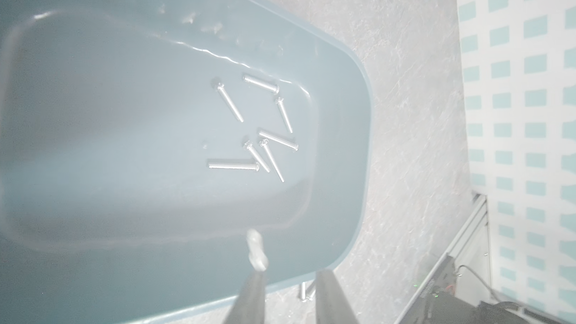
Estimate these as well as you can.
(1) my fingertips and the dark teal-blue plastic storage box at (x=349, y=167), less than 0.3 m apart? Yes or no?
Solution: Yes
